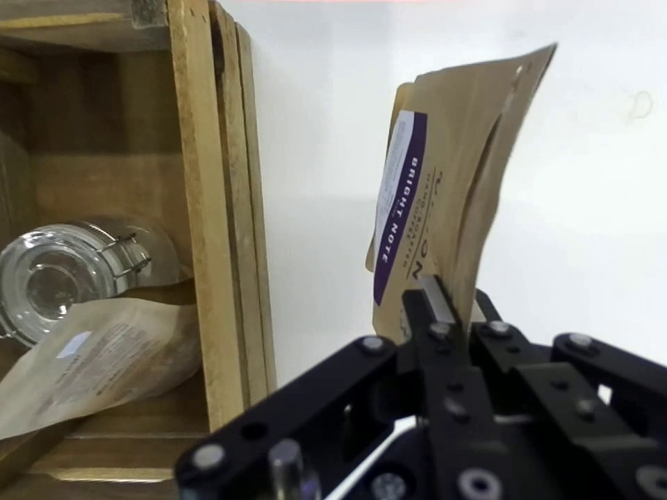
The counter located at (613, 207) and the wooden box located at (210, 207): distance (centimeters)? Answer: 33.0
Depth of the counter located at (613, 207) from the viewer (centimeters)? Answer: 39.7
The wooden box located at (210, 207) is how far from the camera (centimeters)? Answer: 30.5
